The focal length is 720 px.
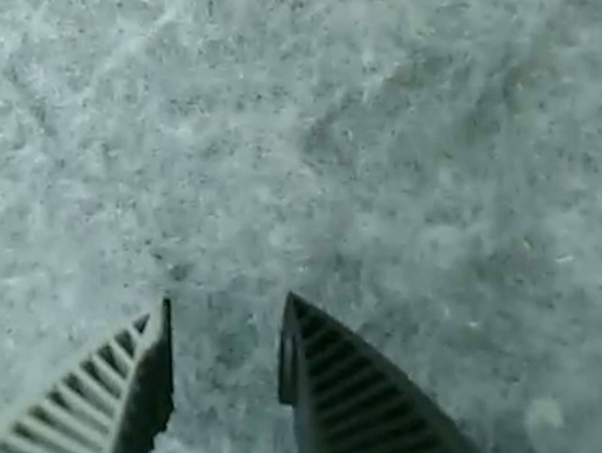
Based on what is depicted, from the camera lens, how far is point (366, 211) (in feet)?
0.49

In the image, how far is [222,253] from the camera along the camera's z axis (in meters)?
0.15

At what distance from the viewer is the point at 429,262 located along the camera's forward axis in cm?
14.8

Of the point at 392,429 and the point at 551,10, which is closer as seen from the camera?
the point at 392,429

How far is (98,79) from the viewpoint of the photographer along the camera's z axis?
15.9 centimetres

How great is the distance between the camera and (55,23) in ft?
0.53

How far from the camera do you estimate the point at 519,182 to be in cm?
15.1

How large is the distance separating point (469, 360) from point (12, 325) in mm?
93

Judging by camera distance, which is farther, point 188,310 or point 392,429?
point 188,310

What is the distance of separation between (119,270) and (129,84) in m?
0.04

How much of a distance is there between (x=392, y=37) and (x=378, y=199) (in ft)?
0.12

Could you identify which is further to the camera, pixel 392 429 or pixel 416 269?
pixel 416 269

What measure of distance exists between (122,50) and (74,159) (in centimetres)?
2.7

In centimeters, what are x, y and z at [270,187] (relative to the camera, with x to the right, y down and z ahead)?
(-0.6, -0.8, 15.3)

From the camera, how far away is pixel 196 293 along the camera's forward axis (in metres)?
0.15

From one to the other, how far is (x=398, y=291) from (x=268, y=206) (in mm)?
32

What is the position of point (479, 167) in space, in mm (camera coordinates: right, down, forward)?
(36, -12, 152)

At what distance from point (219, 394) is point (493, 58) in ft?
0.30

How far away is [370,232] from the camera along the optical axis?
149 millimetres

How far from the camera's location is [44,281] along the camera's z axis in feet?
0.49

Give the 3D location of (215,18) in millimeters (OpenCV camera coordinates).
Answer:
(-19, -47, 162)
